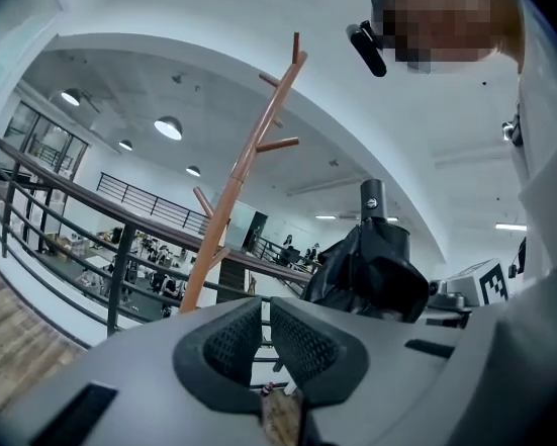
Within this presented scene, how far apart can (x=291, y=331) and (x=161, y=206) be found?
7.186 metres

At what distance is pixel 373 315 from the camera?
0.114 metres

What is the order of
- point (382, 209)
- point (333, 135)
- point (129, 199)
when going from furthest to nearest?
point (129, 199) → point (333, 135) → point (382, 209)

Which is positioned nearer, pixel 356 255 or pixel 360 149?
pixel 356 255

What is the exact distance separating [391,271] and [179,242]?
914mm

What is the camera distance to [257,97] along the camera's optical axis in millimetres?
2313

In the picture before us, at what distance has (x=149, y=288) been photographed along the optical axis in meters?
4.986

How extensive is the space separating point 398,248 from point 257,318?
14.3 cm

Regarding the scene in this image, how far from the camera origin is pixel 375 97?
130.2cm

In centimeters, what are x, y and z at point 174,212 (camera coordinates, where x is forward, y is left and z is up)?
(556.4, 434.6, 43.4)

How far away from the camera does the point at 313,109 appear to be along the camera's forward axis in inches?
43.25

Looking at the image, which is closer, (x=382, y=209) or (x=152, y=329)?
(x=152, y=329)

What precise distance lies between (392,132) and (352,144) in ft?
2.542

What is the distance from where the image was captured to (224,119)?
9.934ft

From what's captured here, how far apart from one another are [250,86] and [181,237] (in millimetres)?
1302

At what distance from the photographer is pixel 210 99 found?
2.448 metres

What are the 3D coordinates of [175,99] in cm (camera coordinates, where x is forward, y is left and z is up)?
(237.5, 220.8, 274.6)

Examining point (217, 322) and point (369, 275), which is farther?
point (369, 275)

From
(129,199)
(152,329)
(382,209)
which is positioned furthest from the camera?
(129,199)

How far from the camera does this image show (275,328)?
9.9cm

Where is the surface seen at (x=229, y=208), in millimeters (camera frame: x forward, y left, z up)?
(299, 98, 29)

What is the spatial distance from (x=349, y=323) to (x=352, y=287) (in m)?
0.090

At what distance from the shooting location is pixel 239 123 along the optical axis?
3110 mm
